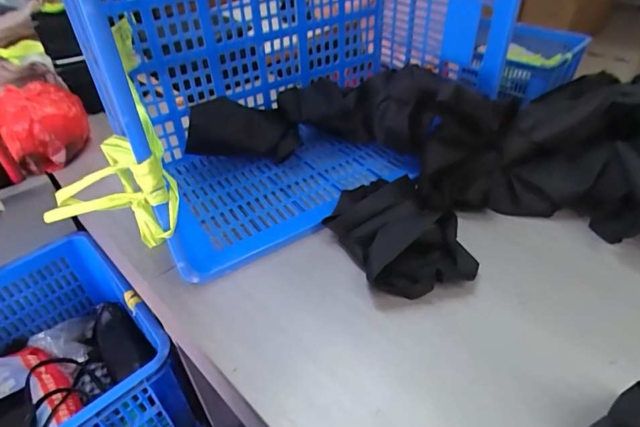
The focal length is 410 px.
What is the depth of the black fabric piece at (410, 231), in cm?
58.3
